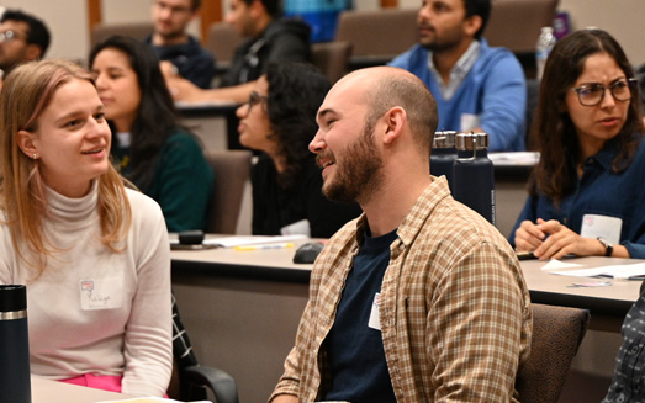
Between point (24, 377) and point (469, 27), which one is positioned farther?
point (469, 27)

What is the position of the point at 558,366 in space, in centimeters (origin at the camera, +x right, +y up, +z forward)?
(39, -27, 244)

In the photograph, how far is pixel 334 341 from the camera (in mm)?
2670

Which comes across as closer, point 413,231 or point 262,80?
point 413,231

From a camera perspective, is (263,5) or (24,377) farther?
(263,5)

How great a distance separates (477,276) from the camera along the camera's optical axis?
7.92ft

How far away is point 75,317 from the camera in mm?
2933

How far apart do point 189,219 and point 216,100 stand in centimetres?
266

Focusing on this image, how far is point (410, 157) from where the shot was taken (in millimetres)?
2616

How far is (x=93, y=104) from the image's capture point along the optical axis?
2.92 m

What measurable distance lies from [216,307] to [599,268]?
1090mm

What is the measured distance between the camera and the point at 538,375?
246 cm

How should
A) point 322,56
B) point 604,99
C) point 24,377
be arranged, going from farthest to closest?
1. point 322,56
2. point 604,99
3. point 24,377

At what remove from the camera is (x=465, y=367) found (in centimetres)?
239

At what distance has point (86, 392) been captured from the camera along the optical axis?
8.44 feet

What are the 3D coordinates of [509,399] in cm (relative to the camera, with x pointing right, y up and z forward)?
(31, -33, 241)

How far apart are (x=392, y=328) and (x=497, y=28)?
5335mm

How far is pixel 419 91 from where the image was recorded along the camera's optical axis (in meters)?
2.65

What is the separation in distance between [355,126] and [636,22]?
6115 millimetres

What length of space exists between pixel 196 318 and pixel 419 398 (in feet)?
5.28

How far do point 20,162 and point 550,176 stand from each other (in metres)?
1.46

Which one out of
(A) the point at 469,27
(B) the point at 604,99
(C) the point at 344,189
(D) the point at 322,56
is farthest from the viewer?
(D) the point at 322,56

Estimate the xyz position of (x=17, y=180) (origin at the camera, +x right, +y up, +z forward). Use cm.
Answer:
(-62, 4, 291)
